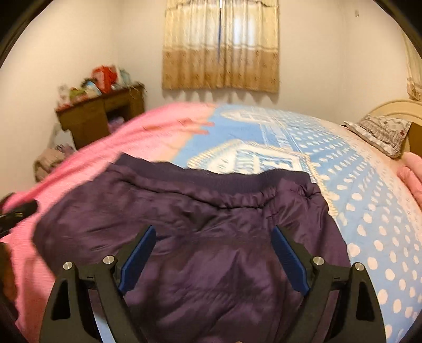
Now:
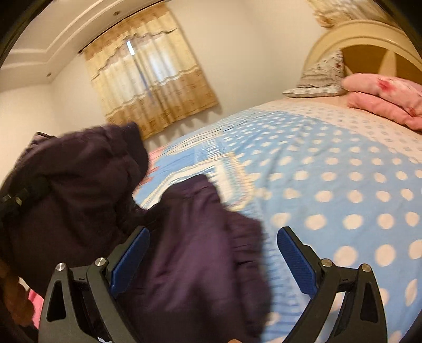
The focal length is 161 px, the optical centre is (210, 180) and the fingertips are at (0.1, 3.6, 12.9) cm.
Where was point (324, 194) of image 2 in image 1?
[379, 244]
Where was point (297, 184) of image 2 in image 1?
[364, 225]
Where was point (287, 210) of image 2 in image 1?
[358, 244]
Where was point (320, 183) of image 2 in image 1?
[377, 233]
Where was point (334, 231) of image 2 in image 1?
[380, 276]
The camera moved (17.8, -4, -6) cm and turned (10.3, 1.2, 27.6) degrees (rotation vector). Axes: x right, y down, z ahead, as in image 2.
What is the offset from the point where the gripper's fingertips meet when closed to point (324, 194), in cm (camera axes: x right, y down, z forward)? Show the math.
Same point in image 1: (379, 244)
Lens distortion: too large to triangulate
Estimated depth ≈ 22.2 cm
Right of the camera ≈ 19.4 cm
Down from the camera ≈ 2.3 cm
From the fingertips = (right, down, depth) − fingertips = (19.4, 2.3, 22.2) − (0.1, 3.6, 12.9) = (19.3, -1.3, 9.3) cm
Between the fingers? no
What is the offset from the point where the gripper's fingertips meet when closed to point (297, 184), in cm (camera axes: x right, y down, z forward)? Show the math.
Same point in image 1: (364, 225)
Lens distortion: too large to triangulate
Estimated depth ≈ 27.4 cm
Right of the camera ≈ 16.7 cm
Down from the camera ≈ 0.8 cm
From the fingertips = (right, down, depth) − fingertips = (16.7, 0.8, 27.4) − (0.1, 3.6, 12.9) = (16.6, -2.8, 14.5) cm
Between the fingers? no
